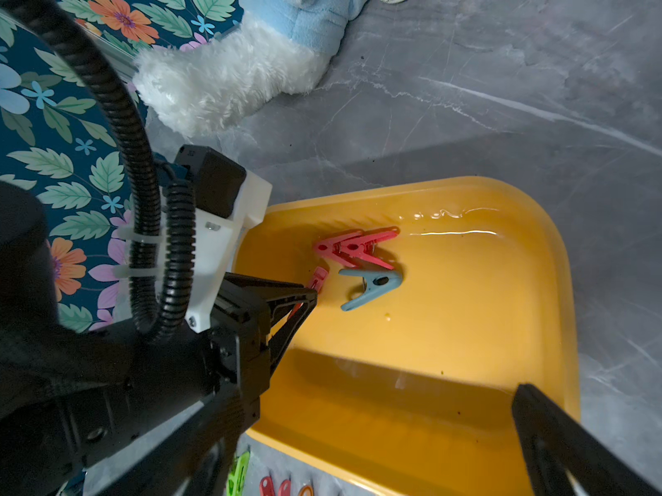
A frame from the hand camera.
Input: Quick check: fingertips to the grey-blue clothespin seen at (382, 281), along the approach axis, how far?
Options: 6.3 cm | 26.3 cm | 53.9 cm | 12.8 cm
Output: 12.8 cm
Input: Measure the gap from the fingertips to the red clothespin seen at (355, 246).
Options: 15.2 cm | 25.7 cm
Output: 15.2 cm
Input: What's the sideways correction so the jaws line up with the grey-blue clothespin seen at (382, 281)?
Output: 0.8 cm right
